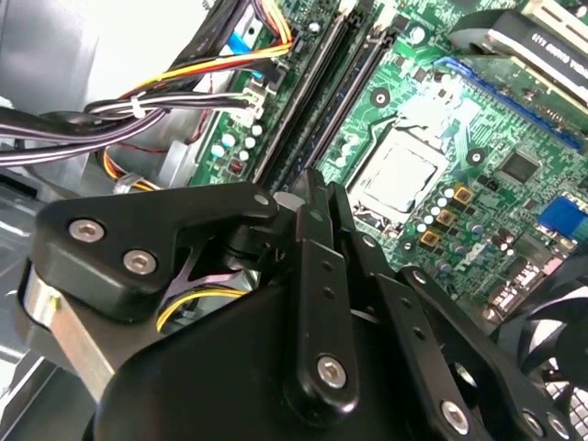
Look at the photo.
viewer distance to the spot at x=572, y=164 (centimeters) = 23.7
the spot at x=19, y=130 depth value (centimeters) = 14.3
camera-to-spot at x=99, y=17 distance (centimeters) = 21.8
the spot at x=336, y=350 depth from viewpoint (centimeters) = 6.9
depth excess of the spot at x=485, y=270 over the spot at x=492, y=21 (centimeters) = 12.6
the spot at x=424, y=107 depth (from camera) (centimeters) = 22.2
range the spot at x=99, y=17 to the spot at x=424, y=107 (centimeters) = 20.6
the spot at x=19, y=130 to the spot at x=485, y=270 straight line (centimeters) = 29.5
